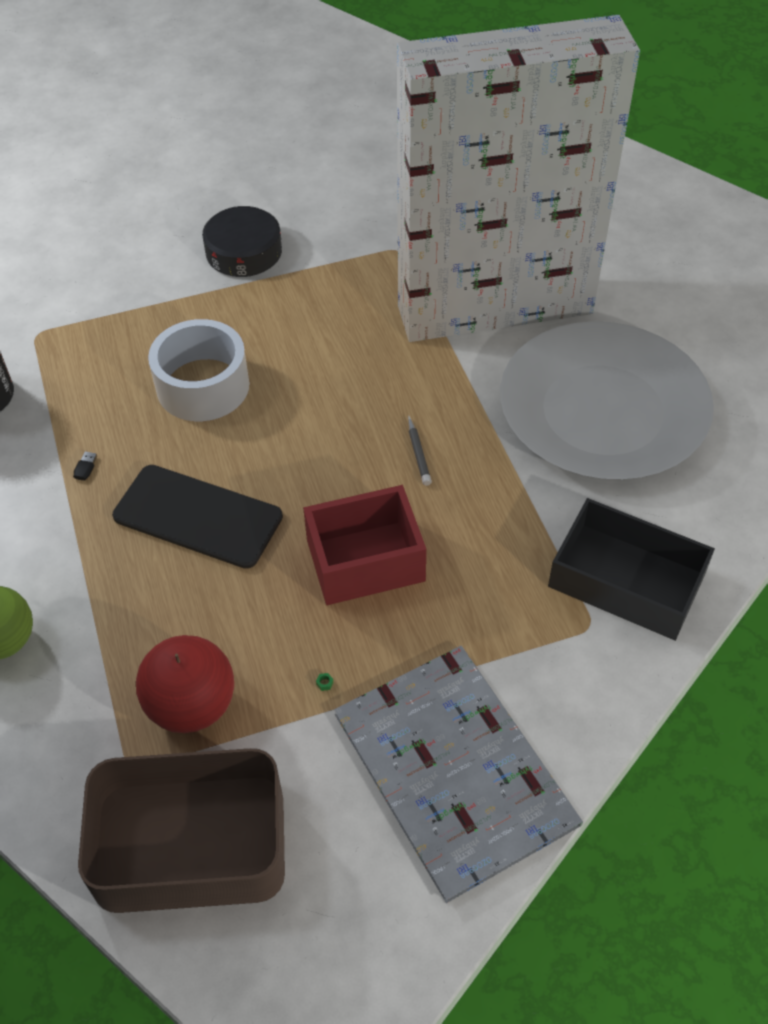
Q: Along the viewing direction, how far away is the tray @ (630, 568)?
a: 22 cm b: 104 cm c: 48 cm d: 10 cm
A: b
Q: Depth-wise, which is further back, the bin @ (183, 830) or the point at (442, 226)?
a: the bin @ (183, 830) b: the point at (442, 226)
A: b
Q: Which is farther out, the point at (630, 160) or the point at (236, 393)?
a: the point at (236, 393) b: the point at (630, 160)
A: b
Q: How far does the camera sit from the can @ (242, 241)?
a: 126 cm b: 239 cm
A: a
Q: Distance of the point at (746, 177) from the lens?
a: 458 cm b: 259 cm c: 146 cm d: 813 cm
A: b
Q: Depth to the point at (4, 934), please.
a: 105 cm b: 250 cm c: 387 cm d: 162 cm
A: d
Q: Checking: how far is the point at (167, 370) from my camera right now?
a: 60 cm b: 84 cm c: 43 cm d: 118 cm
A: d
